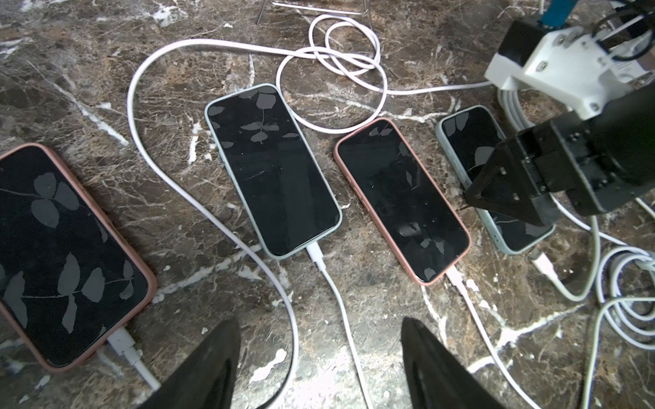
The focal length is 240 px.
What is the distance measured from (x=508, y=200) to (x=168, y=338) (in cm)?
28.7

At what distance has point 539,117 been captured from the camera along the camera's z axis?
312mm

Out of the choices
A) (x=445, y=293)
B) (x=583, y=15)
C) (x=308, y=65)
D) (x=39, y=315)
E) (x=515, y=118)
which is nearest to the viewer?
(x=39, y=315)

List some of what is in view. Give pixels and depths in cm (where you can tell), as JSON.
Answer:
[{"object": "green phone", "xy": [273, 166], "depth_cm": 20.9}, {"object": "white cable", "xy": [317, 256]}]

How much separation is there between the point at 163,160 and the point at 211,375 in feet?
0.616

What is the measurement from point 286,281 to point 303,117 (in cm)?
15.1

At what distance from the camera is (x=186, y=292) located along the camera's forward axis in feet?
0.595

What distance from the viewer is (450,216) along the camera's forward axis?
23.9cm

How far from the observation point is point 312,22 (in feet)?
0.848

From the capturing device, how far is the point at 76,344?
0.504ft

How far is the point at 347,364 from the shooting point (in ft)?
0.637

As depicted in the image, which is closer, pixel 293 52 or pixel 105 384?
pixel 105 384

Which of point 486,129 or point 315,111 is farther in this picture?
point 486,129

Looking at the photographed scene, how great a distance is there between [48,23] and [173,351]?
303 mm

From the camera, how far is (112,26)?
8.65 inches

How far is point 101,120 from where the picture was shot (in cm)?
19.7

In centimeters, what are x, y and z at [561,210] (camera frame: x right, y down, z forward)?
(26.6, 0.6, 27.9)

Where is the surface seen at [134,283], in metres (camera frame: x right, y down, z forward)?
(-0.140, 0.054, 0.168)
